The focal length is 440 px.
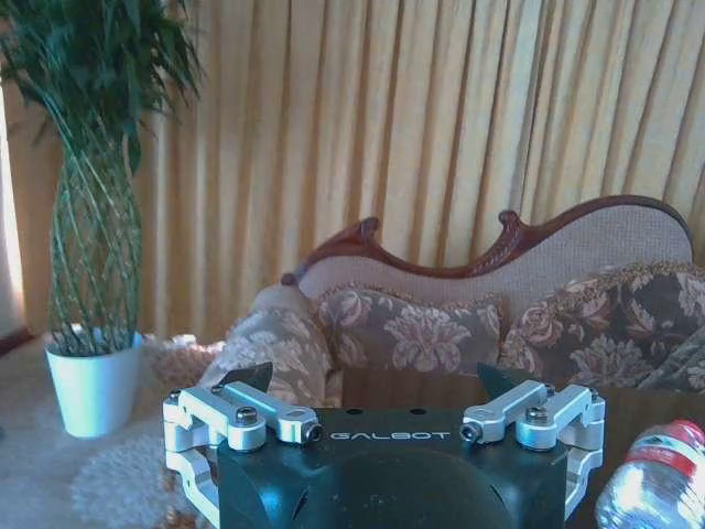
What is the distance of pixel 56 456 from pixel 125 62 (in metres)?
1.39

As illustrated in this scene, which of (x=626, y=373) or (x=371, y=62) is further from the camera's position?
(x=371, y=62)

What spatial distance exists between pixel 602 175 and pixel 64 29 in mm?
2356

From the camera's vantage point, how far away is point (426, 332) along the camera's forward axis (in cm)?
154.2

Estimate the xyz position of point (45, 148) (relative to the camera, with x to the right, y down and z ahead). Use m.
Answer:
(-1.509, -0.596, 2.097)

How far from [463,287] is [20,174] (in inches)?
86.08

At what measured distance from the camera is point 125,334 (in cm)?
172.7

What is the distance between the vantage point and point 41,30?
129.8 cm

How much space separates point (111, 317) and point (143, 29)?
1.06 meters

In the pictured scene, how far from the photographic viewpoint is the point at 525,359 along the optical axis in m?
1.53

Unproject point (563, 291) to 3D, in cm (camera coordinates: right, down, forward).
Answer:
(77.0, 7.8, 159.4)

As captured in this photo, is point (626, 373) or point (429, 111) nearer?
point (626, 373)

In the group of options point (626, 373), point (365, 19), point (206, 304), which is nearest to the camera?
point (626, 373)

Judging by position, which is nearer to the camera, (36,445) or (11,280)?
(36,445)

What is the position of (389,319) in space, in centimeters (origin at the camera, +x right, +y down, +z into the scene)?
(12.1, 17.1, 152.1)

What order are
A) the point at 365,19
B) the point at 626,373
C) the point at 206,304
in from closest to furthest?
the point at 626,373 → the point at 365,19 → the point at 206,304

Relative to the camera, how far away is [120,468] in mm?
1505

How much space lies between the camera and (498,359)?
1589 mm

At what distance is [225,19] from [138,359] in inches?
62.91

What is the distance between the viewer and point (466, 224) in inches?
88.50

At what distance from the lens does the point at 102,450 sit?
5.209 feet

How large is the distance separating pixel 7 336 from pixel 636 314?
2.87 metres

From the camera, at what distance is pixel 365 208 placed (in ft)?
7.35
